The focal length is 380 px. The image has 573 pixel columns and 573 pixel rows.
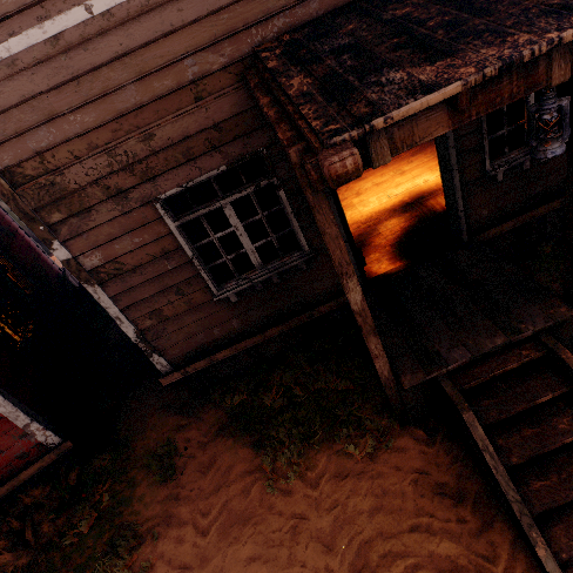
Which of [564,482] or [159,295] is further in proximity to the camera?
[159,295]

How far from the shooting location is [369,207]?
7436mm

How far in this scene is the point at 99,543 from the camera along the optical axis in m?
4.88

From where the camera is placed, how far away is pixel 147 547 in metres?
4.55

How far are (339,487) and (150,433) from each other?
3.32 meters

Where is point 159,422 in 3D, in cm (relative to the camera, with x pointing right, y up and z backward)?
(-202, -219, -617)

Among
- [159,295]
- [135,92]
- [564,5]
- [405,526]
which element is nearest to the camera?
[564,5]

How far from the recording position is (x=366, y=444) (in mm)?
4418

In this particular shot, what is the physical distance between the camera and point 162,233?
4.69 metres

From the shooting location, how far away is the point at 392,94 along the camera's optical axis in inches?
90.9

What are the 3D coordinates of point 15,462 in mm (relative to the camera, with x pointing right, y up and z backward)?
(-3750, -2460, -5488)

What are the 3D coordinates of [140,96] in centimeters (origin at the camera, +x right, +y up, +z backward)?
(-144, 189, -395)

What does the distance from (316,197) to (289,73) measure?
1.14m

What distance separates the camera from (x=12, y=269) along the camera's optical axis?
28.0 feet

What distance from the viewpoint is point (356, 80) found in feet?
8.55

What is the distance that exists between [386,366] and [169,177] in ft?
10.4

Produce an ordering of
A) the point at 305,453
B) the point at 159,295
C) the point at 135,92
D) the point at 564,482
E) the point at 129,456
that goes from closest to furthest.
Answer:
the point at 564,482 → the point at 135,92 → the point at 305,453 → the point at 159,295 → the point at 129,456

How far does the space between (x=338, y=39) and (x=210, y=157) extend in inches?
71.9

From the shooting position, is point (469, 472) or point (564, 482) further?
point (469, 472)

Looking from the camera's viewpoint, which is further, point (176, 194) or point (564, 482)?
point (176, 194)

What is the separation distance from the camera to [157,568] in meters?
4.28

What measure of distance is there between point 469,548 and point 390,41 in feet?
14.8

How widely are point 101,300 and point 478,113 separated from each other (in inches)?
182
